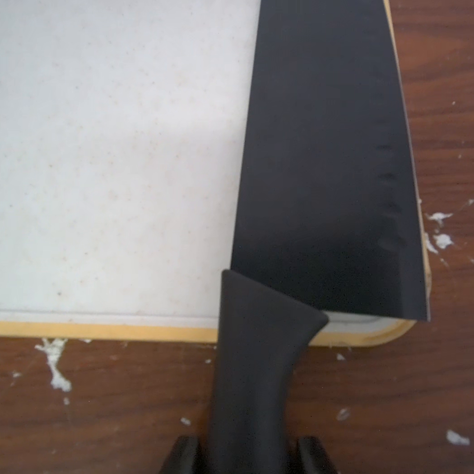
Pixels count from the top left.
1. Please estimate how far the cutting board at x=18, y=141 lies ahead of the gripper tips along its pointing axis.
8 cm
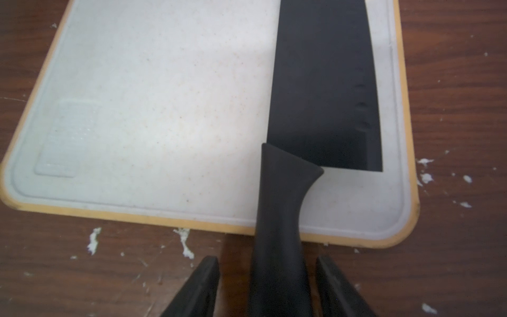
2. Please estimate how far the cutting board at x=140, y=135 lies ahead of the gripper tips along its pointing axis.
5 cm
